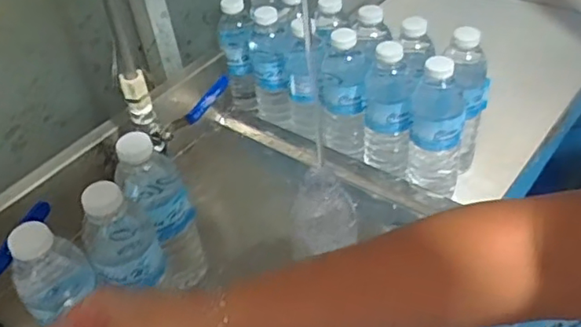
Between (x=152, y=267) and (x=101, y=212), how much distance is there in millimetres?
76

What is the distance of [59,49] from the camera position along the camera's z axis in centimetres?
71.8

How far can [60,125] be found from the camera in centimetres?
75.0

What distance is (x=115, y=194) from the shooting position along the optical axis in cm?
48.2

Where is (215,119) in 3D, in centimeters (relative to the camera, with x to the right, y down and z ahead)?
(-11.2, -6.6, 86.7)

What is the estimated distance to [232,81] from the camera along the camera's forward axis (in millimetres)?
840

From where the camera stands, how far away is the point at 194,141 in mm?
824

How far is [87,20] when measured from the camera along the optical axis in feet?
2.409

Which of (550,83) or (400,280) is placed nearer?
(400,280)

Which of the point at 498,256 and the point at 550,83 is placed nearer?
the point at 498,256

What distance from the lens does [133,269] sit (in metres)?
0.510

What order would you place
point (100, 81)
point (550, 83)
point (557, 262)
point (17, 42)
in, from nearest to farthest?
point (557, 262), point (17, 42), point (100, 81), point (550, 83)

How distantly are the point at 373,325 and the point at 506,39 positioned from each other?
2.639 feet

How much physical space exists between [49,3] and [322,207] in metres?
0.442

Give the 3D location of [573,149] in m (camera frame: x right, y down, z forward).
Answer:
(0.730, -0.035, 1.497)

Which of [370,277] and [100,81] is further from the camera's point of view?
[100,81]

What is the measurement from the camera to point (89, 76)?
0.761 meters

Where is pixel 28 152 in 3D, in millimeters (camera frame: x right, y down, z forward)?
(-327, -14, 725)

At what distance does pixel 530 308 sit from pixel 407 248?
86mm

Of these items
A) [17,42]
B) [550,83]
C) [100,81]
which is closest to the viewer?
[17,42]

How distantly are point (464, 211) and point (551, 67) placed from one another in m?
0.775

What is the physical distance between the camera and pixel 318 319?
38.1cm

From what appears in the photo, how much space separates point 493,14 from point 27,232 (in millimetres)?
893
